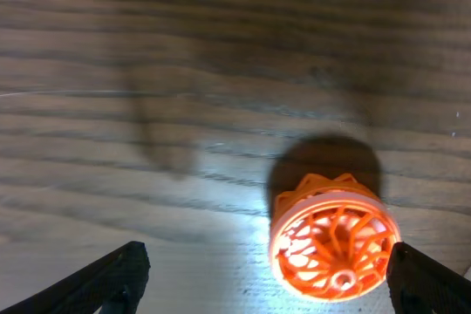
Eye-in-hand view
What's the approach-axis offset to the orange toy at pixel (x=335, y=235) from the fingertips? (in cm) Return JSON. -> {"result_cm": 1}
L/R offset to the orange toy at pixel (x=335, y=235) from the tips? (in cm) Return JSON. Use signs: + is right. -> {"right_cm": 3}
